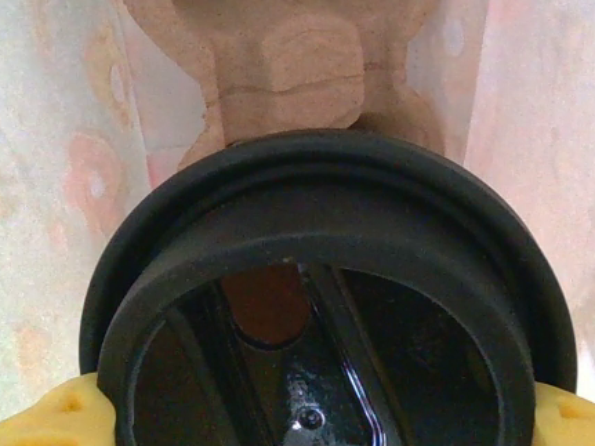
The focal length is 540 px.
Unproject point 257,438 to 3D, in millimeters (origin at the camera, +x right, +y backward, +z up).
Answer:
(-6, -88, -35)

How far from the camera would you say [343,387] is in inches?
3.45

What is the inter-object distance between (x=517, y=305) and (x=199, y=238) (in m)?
0.06

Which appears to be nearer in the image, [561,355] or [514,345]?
[514,345]

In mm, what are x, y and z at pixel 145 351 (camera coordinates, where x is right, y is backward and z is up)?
(-23, -84, -19)

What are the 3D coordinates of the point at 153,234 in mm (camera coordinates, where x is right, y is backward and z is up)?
(-26, -100, -2)

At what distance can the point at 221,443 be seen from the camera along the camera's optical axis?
85 mm

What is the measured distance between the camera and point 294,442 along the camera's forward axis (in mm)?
90

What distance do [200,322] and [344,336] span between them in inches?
0.87

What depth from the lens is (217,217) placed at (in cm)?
8.9

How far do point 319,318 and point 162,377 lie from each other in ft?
0.09

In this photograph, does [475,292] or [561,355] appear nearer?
[475,292]

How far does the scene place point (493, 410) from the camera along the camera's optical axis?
78 millimetres

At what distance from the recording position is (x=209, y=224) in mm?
88

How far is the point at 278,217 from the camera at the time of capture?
8.3 centimetres

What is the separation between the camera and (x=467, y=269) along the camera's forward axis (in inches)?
3.12

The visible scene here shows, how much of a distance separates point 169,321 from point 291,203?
0.085 feet

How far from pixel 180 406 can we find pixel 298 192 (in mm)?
38

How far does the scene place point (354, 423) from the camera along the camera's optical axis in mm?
88
